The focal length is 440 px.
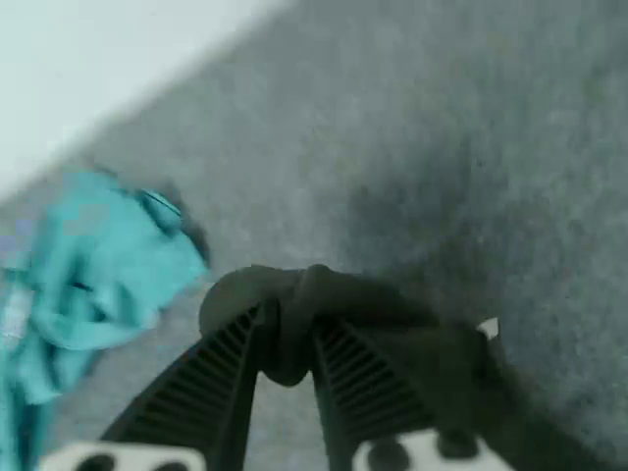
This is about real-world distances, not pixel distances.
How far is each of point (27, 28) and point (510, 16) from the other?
1.301ft

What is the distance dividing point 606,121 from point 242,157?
271 mm

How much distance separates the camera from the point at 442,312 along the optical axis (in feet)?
0.965

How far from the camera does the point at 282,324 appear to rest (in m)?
0.124

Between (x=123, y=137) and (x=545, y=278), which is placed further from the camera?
(x=123, y=137)

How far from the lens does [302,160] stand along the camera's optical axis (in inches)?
14.25

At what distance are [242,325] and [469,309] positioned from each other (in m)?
0.211

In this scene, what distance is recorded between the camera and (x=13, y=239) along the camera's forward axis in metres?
0.435

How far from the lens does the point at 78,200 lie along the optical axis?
1.270 feet

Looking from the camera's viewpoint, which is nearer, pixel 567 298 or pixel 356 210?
pixel 567 298

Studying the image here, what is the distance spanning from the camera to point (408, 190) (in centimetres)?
32.6

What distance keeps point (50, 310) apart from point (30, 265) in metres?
0.059

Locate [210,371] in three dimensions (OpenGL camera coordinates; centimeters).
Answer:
(-2.3, -3.0, -9.9)

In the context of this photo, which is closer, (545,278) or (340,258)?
(545,278)

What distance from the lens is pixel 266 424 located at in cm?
30.6

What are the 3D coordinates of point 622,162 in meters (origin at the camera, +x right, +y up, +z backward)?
(0.201, 0.048, -0.288)

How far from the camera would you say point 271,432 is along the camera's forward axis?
0.997 ft

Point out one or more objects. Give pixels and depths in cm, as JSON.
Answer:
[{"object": "teal shirt", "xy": [87, 286], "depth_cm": 35.9}]
